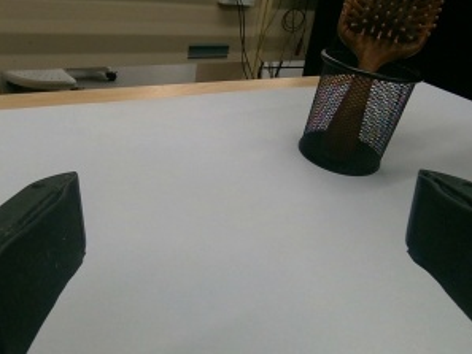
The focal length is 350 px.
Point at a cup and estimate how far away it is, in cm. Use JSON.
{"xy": [361, 97], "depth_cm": 29.3}
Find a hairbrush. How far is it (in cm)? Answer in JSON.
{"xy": [394, 0], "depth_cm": 31.2}
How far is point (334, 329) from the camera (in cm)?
18.5
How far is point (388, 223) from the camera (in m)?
0.270
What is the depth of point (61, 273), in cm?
7.8
